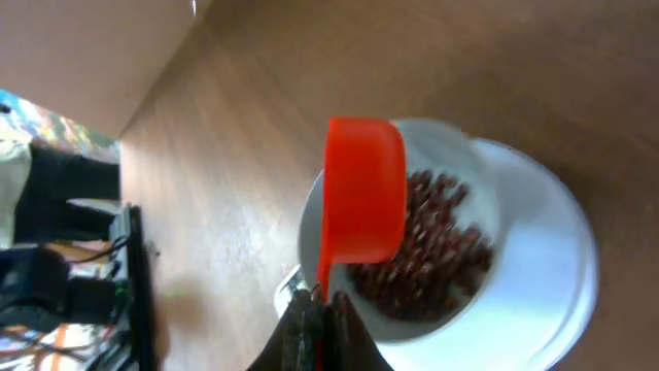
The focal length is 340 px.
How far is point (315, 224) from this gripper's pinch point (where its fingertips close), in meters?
0.122

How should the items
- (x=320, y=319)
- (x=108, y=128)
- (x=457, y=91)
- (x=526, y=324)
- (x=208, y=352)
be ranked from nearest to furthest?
(x=320, y=319) → (x=526, y=324) → (x=457, y=91) → (x=208, y=352) → (x=108, y=128)

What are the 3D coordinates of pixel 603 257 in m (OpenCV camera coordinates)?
(0.152, 0.040, 0.182)

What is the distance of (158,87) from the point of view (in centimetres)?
81.4

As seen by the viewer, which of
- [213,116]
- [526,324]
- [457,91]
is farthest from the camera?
[213,116]

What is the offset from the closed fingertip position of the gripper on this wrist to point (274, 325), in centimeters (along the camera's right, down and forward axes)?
(-4.9, 9.7, 21.8)

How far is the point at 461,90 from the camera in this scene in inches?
10.85

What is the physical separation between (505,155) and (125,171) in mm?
787

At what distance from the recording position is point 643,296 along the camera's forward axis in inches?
6.59

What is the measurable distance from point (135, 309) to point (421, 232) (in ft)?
1.416

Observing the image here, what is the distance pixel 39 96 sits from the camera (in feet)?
2.469

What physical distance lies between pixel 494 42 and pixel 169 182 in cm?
52.0

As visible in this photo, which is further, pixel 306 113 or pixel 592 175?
pixel 306 113

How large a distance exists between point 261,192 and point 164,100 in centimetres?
49.4

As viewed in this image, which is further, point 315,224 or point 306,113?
point 306,113

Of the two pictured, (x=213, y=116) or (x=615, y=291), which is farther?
(x=213, y=116)

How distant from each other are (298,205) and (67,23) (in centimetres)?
72.4

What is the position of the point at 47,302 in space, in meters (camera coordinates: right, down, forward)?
(-0.321, 0.135, 0.382)

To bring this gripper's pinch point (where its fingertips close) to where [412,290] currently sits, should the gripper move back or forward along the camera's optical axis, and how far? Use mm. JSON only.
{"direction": "forward", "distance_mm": 99}

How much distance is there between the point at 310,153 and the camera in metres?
0.367

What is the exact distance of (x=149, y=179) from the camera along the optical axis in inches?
25.09

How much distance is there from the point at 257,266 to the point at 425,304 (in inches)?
8.41

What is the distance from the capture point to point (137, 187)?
668 mm

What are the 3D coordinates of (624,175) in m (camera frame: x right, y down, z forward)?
(0.170, -0.005, 0.189)

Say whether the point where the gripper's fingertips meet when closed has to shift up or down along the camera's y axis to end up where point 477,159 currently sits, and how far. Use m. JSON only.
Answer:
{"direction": "up", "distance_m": 0.047}

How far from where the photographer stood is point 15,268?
38.0cm

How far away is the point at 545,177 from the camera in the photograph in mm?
179
